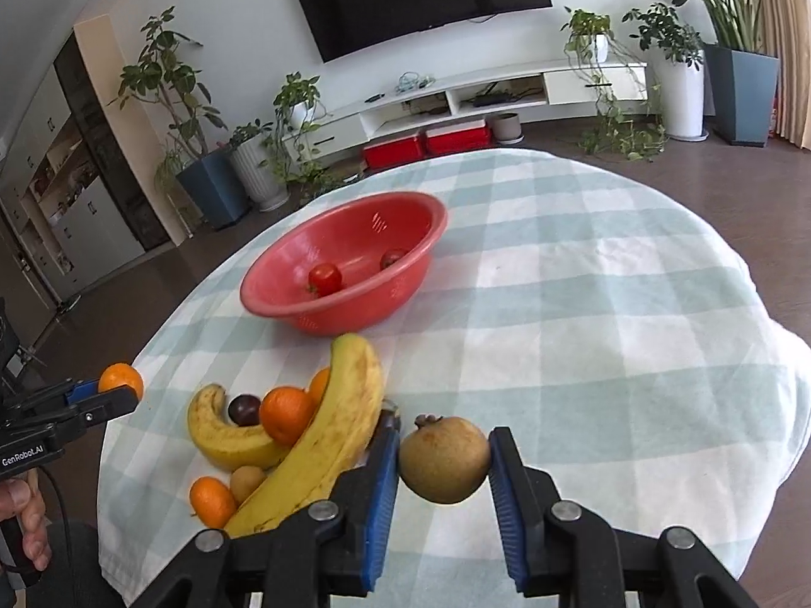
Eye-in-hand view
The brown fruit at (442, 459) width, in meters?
0.026 meters.
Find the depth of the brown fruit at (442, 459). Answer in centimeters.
10.3 centimeters.
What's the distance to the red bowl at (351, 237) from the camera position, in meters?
0.398 meters.
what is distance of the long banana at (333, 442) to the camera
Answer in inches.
7.5 inches.
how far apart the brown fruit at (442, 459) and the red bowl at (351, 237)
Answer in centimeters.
34.3 centimeters.
